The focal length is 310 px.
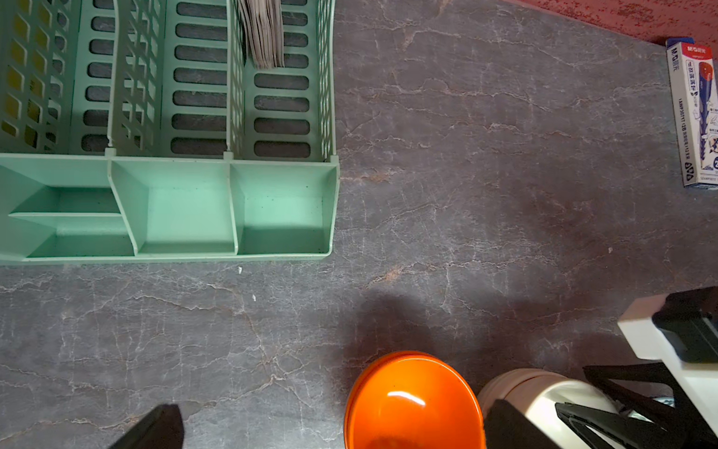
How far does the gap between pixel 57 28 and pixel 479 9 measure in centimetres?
45.7

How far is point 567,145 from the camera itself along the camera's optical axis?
0.416 meters

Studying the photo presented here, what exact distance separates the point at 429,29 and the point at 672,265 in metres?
0.402

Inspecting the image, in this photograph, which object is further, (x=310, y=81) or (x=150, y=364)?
(x=310, y=81)

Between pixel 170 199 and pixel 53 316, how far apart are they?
14.3cm

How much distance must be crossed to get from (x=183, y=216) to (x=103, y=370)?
0.484 feet

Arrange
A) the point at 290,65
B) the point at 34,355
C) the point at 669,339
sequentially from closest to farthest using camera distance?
the point at 669,339, the point at 34,355, the point at 290,65

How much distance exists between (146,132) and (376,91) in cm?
24.0

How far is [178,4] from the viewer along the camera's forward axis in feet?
1.078

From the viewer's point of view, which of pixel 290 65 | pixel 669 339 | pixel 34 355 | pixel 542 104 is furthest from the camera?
pixel 542 104

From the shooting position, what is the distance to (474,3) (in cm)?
42.1

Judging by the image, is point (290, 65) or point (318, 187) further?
point (290, 65)

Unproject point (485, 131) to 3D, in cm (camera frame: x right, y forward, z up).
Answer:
(14.7, 39.2, 10.2)

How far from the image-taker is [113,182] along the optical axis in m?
0.209

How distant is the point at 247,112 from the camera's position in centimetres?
32.1

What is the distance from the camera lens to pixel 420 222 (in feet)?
1.157

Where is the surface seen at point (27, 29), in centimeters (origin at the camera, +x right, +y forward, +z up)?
(-26.7, 23.6, 14.7)

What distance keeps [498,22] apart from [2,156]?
51.1 cm

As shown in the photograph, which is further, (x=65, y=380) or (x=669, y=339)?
(x=65, y=380)

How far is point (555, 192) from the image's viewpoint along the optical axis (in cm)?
40.0

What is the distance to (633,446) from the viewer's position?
224 millimetres

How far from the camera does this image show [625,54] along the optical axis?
0.464m

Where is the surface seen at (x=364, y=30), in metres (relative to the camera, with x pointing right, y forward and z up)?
(0.005, 0.379, 0.211)
